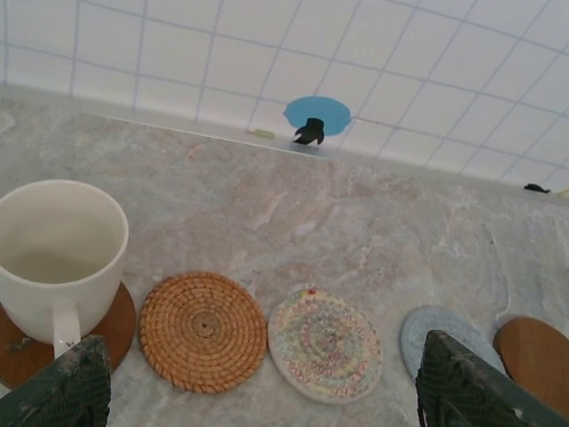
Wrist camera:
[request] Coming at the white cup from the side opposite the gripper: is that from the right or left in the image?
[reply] left
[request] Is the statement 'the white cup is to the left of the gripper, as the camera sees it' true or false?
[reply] true
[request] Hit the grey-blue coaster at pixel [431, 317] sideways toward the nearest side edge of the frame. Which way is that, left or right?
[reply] right
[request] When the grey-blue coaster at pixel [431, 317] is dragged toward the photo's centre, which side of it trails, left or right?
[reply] right
